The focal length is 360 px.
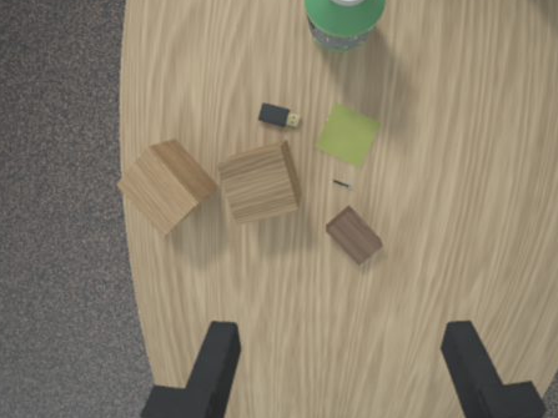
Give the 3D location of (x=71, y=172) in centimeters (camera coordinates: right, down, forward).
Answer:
(-91.7, -17.5, 140.1)

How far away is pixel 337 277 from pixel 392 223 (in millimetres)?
89

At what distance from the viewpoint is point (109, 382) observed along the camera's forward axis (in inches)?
69.24

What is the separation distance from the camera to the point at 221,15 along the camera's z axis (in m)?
0.334

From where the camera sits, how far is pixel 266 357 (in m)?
0.448

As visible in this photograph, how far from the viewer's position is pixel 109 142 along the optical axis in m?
1.342

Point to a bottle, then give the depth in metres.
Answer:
[343, 5], 0.216 metres

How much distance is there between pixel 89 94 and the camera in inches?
50.87

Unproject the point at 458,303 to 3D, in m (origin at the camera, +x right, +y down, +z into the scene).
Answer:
(0.223, 0.116, 0.393)

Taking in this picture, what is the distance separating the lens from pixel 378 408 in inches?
17.98

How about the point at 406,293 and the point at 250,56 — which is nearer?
the point at 250,56

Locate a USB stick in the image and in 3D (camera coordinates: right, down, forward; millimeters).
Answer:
(277, 115), at (-2, -93, 348)

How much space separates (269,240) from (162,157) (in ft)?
0.489

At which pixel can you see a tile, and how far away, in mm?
(347, 135), 353 mm

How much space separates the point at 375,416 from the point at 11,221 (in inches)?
74.90

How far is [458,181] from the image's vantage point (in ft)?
1.155

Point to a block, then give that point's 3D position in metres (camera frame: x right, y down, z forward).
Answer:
(261, 182), at (-0.016, -0.023, 0.318)

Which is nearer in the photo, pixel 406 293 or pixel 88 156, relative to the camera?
pixel 406 293

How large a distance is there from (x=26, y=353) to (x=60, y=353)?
14.46 inches

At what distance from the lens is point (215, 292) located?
42.7 centimetres

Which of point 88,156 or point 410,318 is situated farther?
point 88,156
